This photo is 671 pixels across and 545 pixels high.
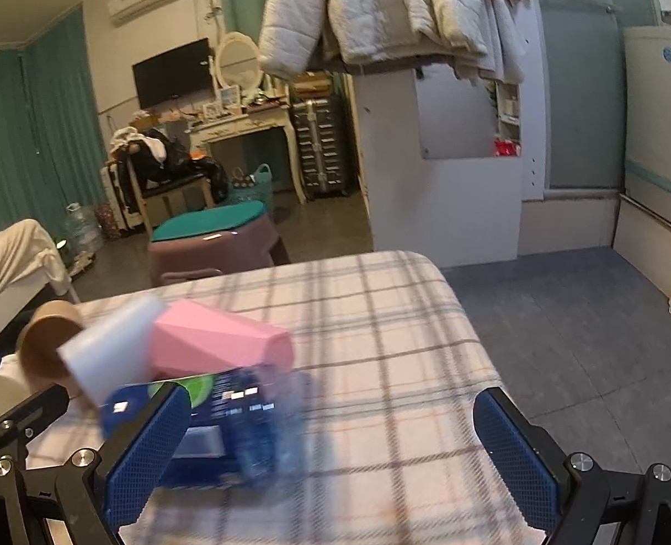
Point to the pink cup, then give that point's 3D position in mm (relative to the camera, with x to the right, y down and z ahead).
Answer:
[218,340], at (-77, 45, 213)

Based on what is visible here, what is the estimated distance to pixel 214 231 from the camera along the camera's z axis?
72.5cm

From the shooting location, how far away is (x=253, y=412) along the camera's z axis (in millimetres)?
143

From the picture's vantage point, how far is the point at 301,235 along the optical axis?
186.1 centimetres

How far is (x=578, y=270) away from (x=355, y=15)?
125.5cm

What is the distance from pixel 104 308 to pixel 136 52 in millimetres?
2943

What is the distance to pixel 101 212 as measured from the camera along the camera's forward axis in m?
2.447

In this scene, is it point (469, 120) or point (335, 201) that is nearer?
point (469, 120)

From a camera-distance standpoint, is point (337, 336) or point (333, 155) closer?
point (337, 336)

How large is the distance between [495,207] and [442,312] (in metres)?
1.079

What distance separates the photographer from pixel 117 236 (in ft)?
8.312

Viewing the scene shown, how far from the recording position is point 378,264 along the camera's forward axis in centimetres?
37.4

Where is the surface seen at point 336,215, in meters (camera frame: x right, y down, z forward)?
(0.005, -0.343, 2.048)

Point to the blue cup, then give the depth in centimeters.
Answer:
[229, 426], 13.8 centimeters

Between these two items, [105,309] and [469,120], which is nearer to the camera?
[105,309]

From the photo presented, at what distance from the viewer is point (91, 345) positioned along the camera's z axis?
0.205m

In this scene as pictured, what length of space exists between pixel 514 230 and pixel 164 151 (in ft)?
5.796

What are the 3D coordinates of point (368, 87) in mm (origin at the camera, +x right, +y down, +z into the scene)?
(106, -599, 986)

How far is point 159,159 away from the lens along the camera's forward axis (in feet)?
5.181
